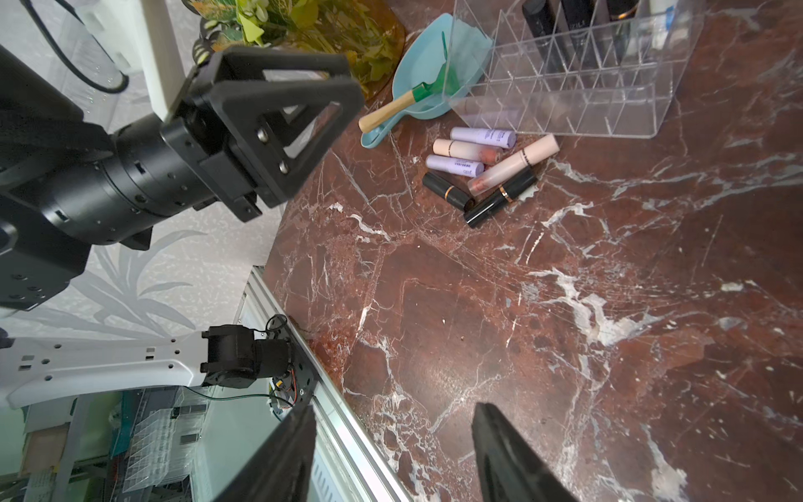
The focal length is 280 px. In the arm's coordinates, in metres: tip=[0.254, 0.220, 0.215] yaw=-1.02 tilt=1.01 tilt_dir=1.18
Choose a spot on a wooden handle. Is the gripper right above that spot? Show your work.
Wooden handle: pixel (369, 122)
Where the gripper would land: (561, 372)
Error right in the picture ≈ -0.193 m
Error up in the picture ≈ 0.311 m
Picture right, in the arm's axes = (cos(yaw), sin(yaw)) = (cos(-1.02), sin(-1.02)) = (0.523, -0.852)
Picture up, in the arm's axes = (-sin(yaw), cos(yaw)) = (0.852, 0.523)
Move = error right × picture right + error up × picture up = -0.193 × (0.523, -0.852) + 0.311 × (0.852, 0.523) = (0.164, 0.327) m
Goal = tip + move = (0.254, 0.220) + (0.164, 0.327) = (0.418, 0.547) m
Length of the move = √(0.164² + 0.327²) = 0.366 m
Lined up (within 0.02 m)? 0.366 ≥ 0.02, so no
